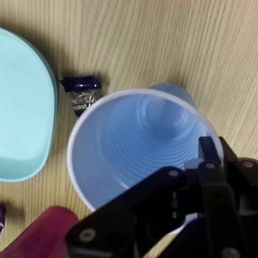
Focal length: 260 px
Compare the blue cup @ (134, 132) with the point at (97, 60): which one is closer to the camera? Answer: The blue cup @ (134, 132) is closest.
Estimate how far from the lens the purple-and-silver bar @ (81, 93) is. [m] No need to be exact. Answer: It's 0.30 m away.
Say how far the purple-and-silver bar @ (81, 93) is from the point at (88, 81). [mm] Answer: I get 16 mm.
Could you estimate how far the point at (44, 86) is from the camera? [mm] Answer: The point at (44, 86) sits about 317 mm away.
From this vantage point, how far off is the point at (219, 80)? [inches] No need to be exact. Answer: It's 11 in away.
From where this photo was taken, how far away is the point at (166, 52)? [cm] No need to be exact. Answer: I'd estimate 27 cm.
